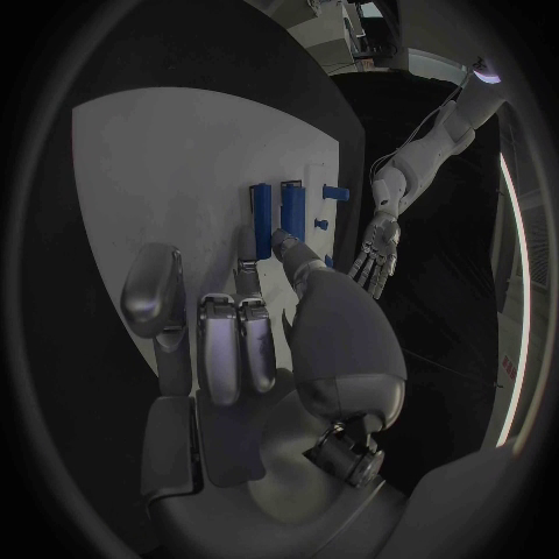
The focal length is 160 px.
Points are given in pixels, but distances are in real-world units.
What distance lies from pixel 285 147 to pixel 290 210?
0.070 metres

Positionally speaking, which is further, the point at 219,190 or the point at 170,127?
the point at 219,190

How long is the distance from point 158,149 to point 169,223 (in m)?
0.040

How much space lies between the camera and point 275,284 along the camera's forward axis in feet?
0.665

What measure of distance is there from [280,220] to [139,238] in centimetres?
12.6

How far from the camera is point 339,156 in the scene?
0.295 metres

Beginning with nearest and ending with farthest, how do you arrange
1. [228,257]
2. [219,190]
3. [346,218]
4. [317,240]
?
1. [219,190]
2. [228,257]
3. [317,240]
4. [346,218]

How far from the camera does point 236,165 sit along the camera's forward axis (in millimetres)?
118

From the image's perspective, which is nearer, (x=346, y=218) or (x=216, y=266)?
(x=216, y=266)

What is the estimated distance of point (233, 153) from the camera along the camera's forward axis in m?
0.112

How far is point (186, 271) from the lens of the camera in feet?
0.345

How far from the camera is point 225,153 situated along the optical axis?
107 millimetres

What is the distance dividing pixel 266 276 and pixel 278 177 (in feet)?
0.303

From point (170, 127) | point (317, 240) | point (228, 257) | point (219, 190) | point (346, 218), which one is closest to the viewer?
point (170, 127)

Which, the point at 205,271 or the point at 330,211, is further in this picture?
the point at 330,211

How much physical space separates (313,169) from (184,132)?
0.597 ft

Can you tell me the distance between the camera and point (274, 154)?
0.484 feet

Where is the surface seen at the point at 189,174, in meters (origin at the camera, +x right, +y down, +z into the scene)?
(-0.059, -0.058, 0.090)

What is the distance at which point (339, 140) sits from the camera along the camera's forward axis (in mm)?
281

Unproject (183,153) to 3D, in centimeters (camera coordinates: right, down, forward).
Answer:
(-6.2, -6.8, 8.2)

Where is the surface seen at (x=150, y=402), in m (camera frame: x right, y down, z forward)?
(-0.107, 0.086, 0.093)

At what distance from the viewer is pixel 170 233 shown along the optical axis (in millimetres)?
89

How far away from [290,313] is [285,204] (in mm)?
143
